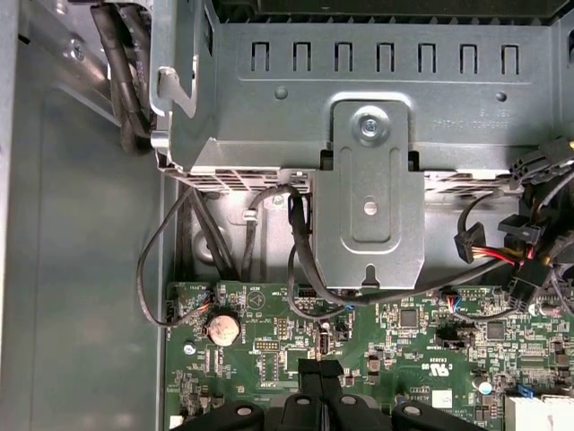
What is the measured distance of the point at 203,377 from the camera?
0.235 m

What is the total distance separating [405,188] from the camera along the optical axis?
0.157 m

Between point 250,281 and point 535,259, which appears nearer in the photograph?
point 535,259

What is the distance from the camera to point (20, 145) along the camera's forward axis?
0.361 ft

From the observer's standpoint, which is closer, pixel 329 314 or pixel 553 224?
pixel 553 224

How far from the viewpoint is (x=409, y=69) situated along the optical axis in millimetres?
159

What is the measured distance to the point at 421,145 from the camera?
0.160m

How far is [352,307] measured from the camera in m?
0.235

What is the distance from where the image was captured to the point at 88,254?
0.493 feet

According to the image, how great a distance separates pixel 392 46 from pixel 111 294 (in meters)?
0.176

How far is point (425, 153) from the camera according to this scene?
160mm

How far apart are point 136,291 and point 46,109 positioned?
0.110 metres

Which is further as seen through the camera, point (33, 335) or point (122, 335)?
point (122, 335)

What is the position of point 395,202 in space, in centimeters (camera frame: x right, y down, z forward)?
(4.8, -0.8, 15.6)

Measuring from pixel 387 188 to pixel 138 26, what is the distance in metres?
0.115

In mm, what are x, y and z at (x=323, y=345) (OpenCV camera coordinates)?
(23, 78, 222)

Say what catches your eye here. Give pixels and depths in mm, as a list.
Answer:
- folded grey steel bracket (372, 197): 157 mm

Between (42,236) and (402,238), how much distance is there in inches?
5.49
